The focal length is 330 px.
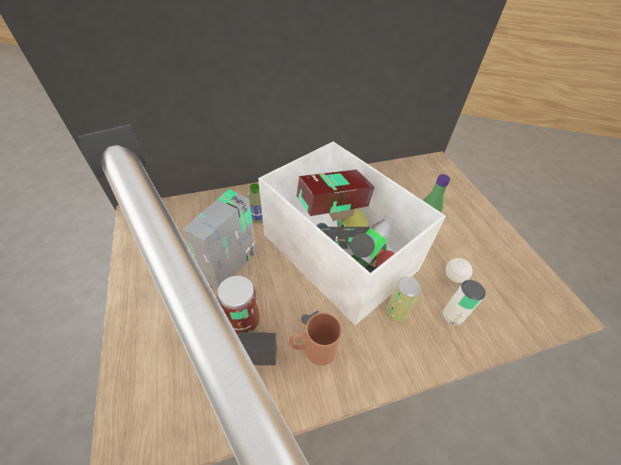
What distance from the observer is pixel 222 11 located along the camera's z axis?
753 millimetres

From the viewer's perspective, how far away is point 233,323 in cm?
74.0

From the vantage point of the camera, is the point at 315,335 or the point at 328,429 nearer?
the point at 315,335

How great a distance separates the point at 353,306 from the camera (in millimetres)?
771

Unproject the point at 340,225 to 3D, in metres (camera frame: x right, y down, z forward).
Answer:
(0.084, -0.021, 0.932)

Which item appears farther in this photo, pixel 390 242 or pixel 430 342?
pixel 390 242

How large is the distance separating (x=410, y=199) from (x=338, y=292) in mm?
291

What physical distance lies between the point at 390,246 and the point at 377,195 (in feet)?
0.536

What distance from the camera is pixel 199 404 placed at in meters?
0.690

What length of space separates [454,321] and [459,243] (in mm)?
283

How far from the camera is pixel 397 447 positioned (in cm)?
123.8

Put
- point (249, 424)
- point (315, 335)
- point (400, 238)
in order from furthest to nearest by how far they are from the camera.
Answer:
point (400, 238), point (315, 335), point (249, 424)

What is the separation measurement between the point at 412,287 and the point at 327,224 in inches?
14.61

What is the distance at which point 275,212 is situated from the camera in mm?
854

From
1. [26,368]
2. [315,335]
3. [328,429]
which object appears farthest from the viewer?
[26,368]

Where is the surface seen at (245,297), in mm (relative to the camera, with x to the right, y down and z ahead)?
(-137, 137, 698)

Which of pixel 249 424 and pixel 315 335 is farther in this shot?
pixel 315 335

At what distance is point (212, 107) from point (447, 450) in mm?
1438

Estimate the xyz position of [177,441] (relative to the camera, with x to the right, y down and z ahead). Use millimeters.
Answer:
(-260, 408, 646)

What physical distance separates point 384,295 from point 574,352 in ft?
4.183

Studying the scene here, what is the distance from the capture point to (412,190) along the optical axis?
1.153 m

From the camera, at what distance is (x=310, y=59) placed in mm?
892

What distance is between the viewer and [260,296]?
33.86 inches
